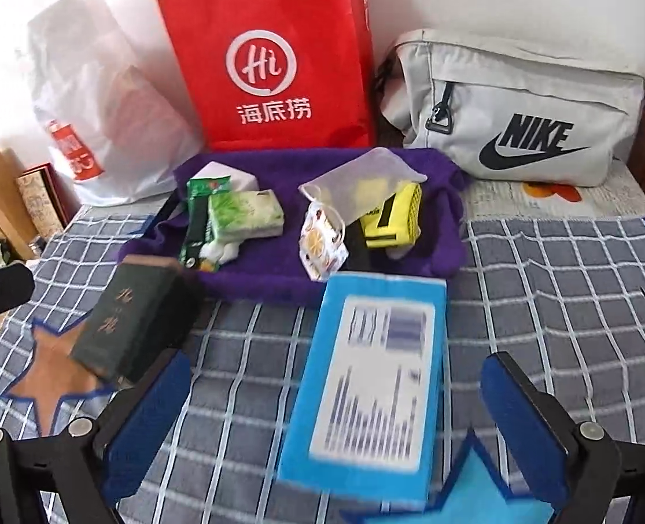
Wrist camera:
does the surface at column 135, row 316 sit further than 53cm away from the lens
no
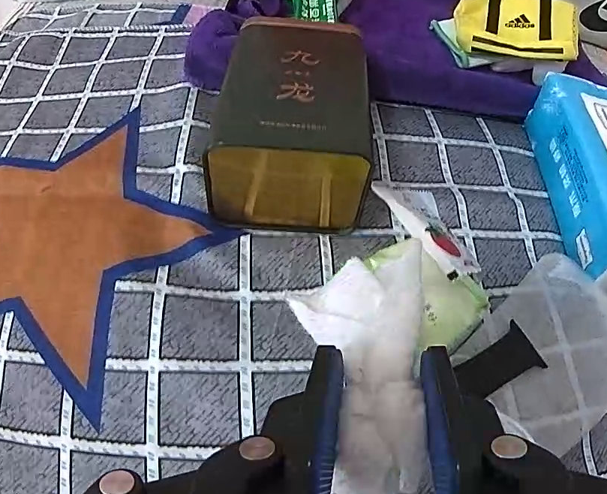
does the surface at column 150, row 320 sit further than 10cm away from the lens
yes
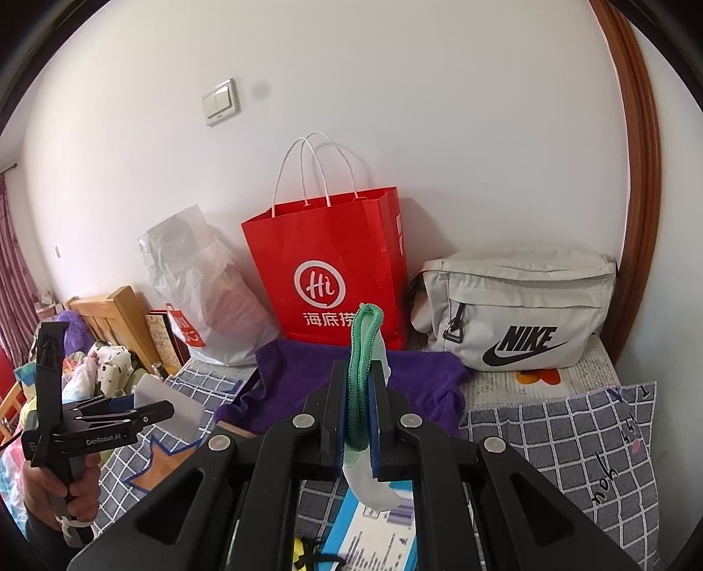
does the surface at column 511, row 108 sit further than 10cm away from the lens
yes
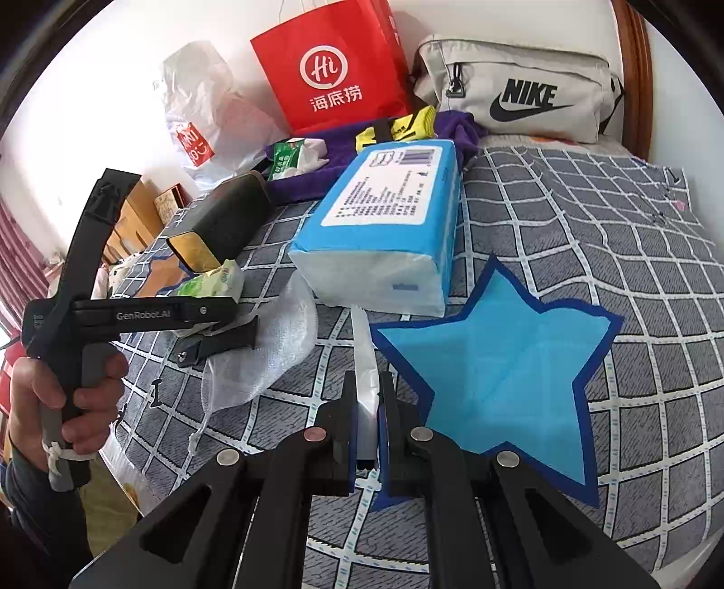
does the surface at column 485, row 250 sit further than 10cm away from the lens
yes
